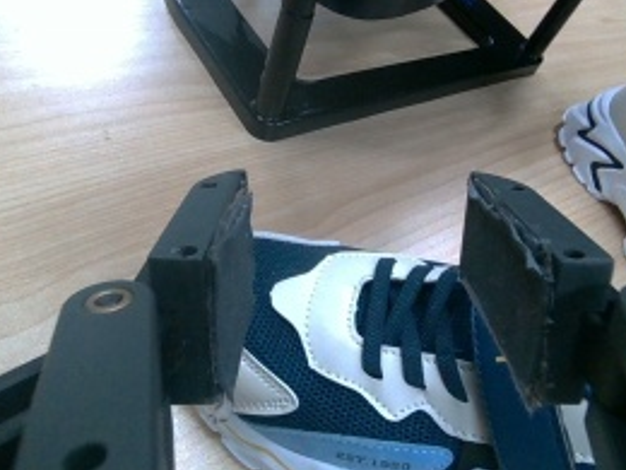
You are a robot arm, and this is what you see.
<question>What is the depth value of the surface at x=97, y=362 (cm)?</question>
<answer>6.3 cm</answer>
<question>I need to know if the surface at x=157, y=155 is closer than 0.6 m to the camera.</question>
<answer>yes</answer>
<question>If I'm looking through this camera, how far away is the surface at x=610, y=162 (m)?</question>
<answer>0.333 m</answer>
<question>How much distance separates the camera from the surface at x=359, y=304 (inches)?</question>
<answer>7.4 in</answer>
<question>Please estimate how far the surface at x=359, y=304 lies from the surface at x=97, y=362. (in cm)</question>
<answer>13.3 cm</answer>
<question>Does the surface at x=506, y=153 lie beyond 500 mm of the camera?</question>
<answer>no</answer>
